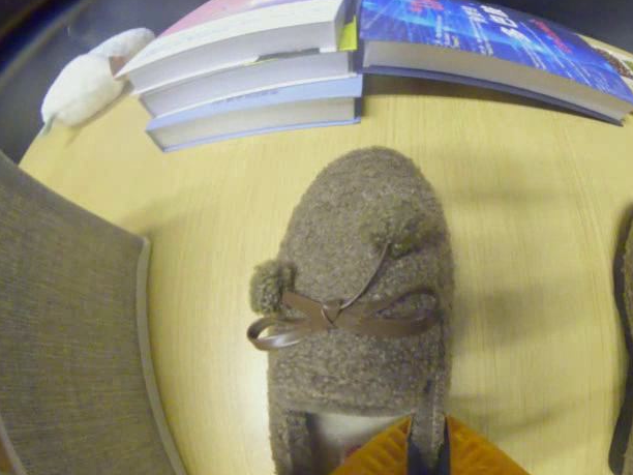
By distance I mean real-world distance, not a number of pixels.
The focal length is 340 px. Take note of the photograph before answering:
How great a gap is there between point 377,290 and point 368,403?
0.049 metres

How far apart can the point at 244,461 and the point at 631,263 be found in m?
0.268

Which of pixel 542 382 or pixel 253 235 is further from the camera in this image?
pixel 253 235

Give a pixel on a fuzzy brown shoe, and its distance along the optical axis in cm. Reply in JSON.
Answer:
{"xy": [360, 316], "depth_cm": 12.3}

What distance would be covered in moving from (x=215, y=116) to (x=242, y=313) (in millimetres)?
160

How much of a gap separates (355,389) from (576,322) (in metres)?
0.147

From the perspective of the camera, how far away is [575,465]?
11.0 cm

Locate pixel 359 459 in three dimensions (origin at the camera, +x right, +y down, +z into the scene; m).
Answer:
(0.008, 0.084, 0.091)

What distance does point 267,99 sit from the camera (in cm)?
22.4

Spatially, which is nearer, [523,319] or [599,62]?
[523,319]

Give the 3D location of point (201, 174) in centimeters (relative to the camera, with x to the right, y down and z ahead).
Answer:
(-9.1, -5.6, 24.6)

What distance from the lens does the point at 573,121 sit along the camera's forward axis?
0.740 ft

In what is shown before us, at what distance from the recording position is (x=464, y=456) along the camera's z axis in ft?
0.270

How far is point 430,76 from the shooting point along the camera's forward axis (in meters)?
0.220

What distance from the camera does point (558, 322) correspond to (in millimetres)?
154

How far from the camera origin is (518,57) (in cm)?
19.3

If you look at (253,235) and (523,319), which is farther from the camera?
(253,235)

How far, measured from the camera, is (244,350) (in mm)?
179

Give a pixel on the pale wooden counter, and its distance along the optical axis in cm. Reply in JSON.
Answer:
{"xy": [536, 221], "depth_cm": 18.6}

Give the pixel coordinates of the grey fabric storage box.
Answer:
(44, 347)
